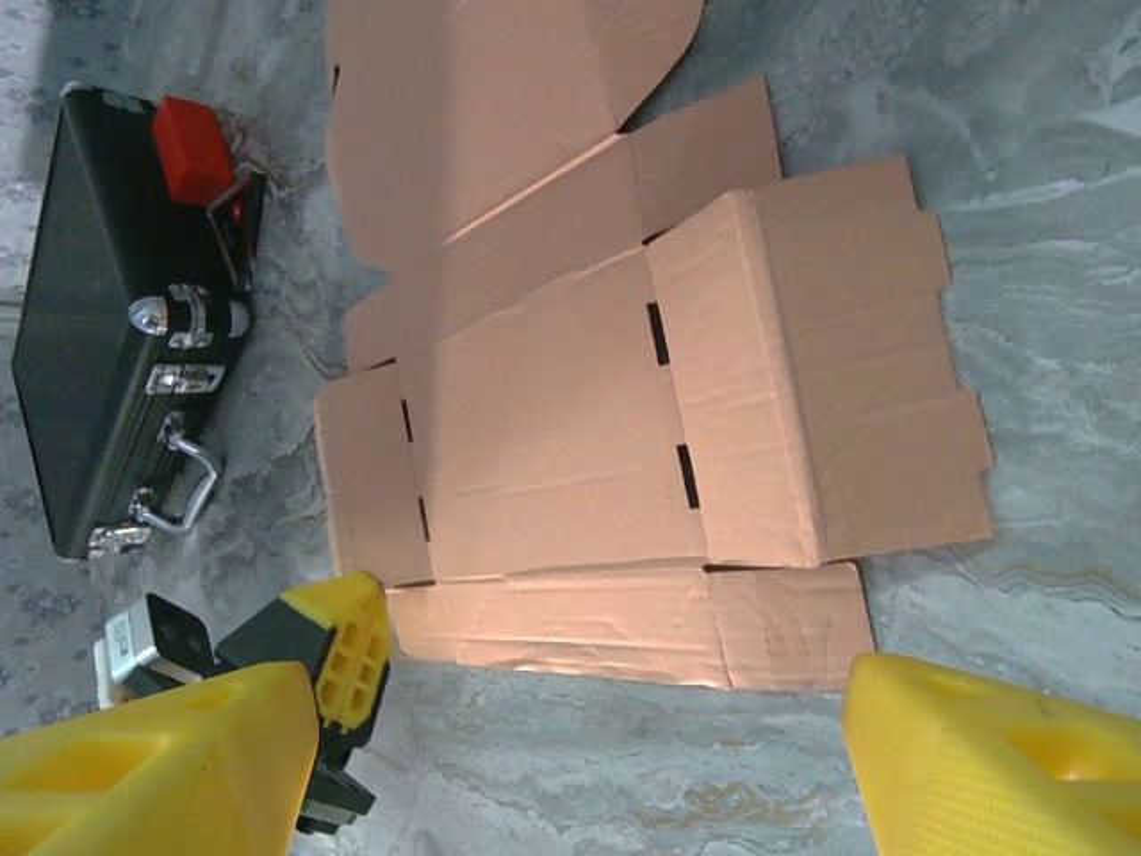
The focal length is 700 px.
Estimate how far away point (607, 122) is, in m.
0.225
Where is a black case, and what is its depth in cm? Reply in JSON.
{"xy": [136, 312], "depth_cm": 37.9}
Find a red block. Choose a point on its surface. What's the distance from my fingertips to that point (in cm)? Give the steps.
Where the fingertips would meet: at (580, 692), depth ≈ 9.3 cm
Red block: at (188, 132), depth ≈ 42.4 cm
Forward = object depth − fingertip depth = 42.4 − 9.3 = 33.1 cm
Right of the fingertips ≈ -23.8 cm
Down from the fingertips ≈ -21.8 cm
Distance = √(forward² + right² + down²) = √(33.1² + (-23.8)² + (-21.8)²) = 46.2 cm
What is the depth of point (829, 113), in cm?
18.6
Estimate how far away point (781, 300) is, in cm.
17.3
